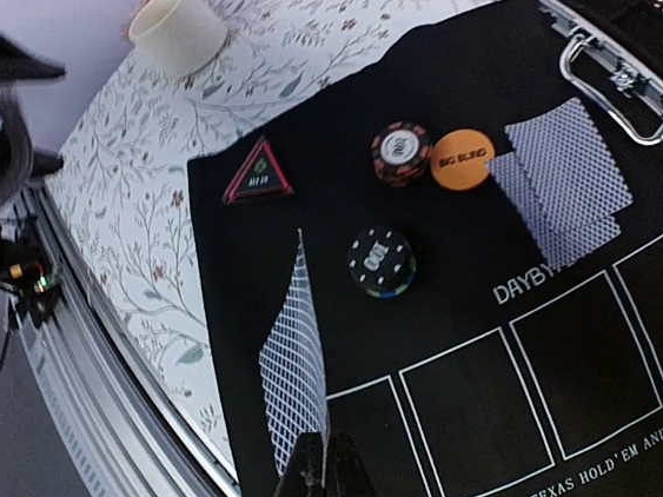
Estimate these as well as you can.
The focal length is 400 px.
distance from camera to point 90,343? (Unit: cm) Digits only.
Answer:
37.5
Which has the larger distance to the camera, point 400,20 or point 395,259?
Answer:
point 400,20
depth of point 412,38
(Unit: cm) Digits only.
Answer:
32.4
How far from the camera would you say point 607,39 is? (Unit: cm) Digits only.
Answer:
21.9
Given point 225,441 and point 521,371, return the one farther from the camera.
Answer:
point 225,441
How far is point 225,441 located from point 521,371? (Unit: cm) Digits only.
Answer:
21.9
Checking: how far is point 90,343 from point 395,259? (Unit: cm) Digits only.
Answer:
34.2
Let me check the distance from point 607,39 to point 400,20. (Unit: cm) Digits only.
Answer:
19.5
